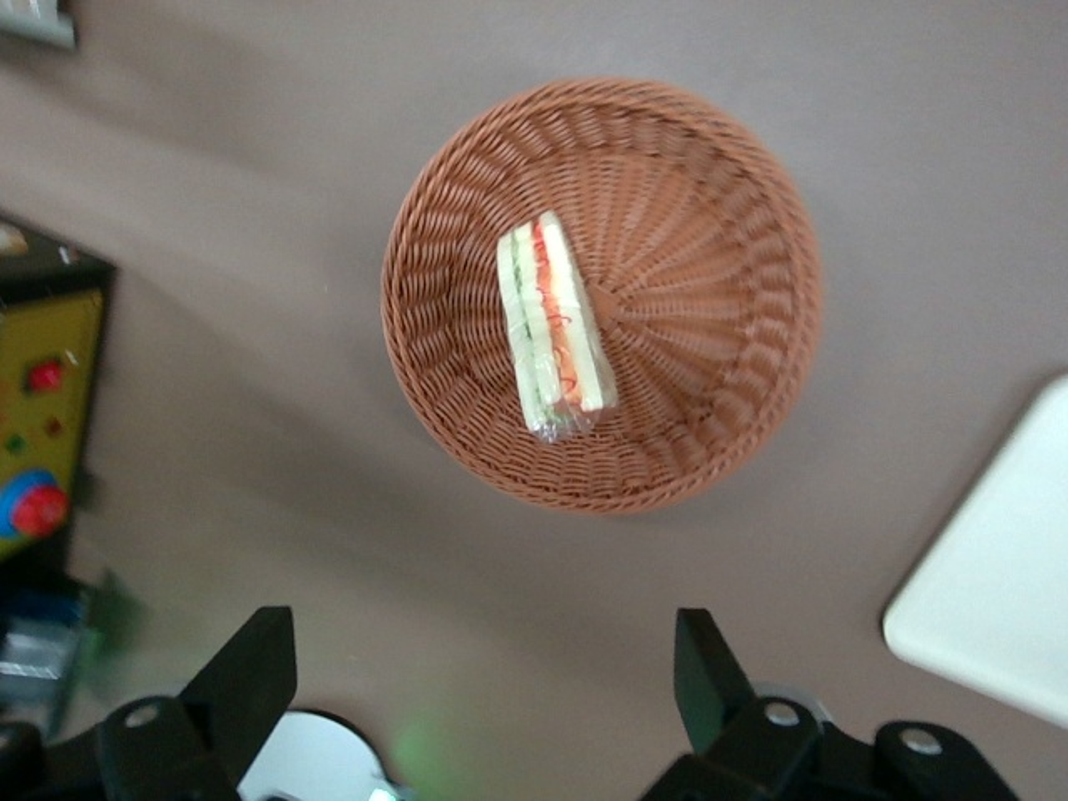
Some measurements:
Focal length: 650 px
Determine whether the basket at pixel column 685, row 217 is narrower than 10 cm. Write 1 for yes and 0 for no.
0
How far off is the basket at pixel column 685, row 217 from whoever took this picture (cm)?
44.6
